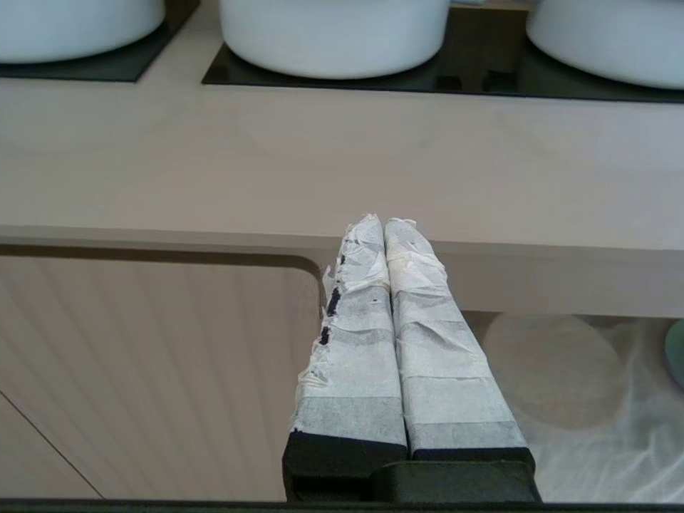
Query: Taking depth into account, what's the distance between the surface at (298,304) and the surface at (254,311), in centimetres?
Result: 4.4
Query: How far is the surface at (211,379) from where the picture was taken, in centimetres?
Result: 51.6
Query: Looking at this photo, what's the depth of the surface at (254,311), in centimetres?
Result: 43.6
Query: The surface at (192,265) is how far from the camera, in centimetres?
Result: 39.8
